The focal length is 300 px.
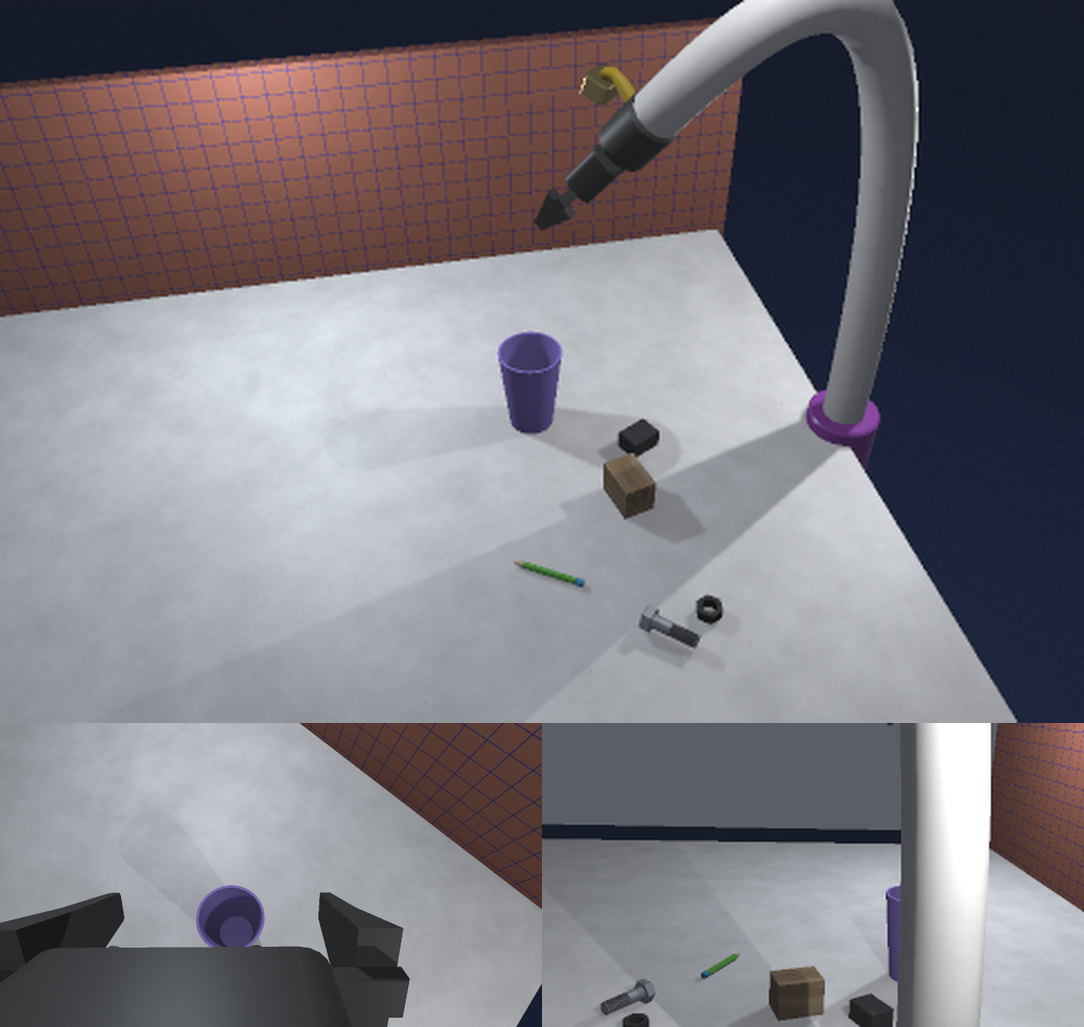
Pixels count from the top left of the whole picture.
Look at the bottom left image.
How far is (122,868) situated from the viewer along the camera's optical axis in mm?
479

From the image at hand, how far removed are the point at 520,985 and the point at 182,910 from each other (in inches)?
20.66

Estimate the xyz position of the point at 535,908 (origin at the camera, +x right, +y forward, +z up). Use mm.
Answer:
(435, 490, -55)

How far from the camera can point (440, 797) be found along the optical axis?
1.583ft

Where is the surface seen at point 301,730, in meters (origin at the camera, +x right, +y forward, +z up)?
(0.060, 0.593, 0.289)

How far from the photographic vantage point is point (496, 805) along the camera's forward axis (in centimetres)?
42.6

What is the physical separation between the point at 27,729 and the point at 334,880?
638mm

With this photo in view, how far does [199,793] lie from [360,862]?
0.307 m

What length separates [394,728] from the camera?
17.99 inches

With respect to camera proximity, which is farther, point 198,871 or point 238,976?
point 198,871

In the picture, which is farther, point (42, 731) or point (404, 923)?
point (42, 731)

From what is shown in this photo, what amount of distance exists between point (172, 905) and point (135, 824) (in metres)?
0.160

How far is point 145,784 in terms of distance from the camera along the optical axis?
534mm

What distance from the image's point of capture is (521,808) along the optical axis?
40.4cm

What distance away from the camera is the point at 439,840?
52.5 centimetres

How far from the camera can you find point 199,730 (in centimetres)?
58.1

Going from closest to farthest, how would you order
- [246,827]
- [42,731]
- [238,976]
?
[238,976], [246,827], [42,731]

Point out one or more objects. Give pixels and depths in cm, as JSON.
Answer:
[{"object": "cup", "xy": [230, 917], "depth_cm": 45.6}]
